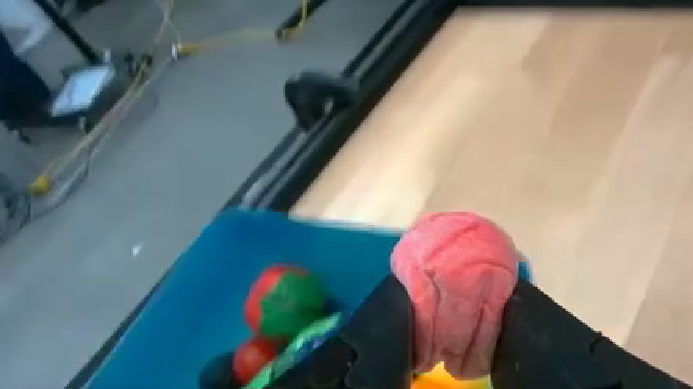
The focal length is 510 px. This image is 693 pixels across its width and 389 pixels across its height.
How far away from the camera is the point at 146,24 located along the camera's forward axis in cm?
354.1

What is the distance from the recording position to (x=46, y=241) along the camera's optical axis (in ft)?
7.17

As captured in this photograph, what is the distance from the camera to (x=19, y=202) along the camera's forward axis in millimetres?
2466

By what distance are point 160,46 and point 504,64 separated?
315.0 centimetres

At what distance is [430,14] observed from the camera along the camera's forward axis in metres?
0.46

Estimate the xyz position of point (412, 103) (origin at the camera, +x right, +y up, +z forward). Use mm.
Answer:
(53, 72, 404)

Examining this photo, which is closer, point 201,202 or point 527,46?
point 527,46

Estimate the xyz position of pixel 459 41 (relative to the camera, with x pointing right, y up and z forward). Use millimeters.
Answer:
(99, 133, 435)

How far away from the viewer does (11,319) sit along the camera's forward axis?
190.7 cm

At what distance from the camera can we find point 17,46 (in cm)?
335.1

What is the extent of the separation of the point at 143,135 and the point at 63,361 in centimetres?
115.7

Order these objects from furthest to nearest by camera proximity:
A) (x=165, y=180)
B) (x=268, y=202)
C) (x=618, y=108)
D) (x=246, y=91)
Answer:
(x=246, y=91), (x=165, y=180), (x=268, y=202), (x=618, y=108)

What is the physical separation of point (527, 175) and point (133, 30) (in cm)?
371.3

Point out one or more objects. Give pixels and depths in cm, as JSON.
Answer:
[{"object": "pink fruit", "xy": [454, 277], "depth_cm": 8.8}]

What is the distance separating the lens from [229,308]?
29.4 cm

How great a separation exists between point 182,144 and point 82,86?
3.073ft

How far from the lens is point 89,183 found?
2370mm

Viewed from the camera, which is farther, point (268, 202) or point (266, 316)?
point (268, 202)
